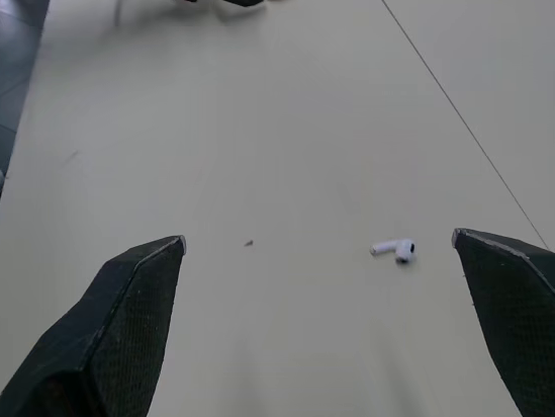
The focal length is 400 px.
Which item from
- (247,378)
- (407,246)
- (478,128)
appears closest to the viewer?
(247,378)

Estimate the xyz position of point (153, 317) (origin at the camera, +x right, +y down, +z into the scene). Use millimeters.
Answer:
(-25, 22, 81)

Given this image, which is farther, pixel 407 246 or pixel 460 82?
pixel 460 82

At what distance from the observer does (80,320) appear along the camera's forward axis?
6.4cm

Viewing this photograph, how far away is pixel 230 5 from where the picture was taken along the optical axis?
1.479 feet

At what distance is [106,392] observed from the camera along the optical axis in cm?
6.1

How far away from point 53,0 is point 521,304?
1.744 feet

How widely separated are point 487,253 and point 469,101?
0.35 m

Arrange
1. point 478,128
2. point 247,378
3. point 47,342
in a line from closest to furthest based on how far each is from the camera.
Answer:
point 47,342
point 247,378
point 478,128

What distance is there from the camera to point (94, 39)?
0.40 meters

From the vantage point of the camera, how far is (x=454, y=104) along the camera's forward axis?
0.38 meters

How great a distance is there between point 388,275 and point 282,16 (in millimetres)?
323

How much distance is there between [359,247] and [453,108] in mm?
193

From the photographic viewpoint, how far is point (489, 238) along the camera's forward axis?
0.09 m

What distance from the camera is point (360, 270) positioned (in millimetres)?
266

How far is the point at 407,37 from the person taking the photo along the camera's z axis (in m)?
0.44

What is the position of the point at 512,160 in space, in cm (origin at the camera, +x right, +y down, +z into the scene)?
(20.7, -4.2, 34.1)

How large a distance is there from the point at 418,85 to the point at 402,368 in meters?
0.28

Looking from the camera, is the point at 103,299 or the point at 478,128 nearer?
the point at 103,299

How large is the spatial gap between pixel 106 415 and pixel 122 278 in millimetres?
22

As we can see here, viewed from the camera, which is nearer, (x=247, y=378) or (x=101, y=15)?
(x=247, y=378)

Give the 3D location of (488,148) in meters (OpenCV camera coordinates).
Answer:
(0.189, -0.054, 0.347)

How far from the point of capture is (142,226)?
0.28 meters
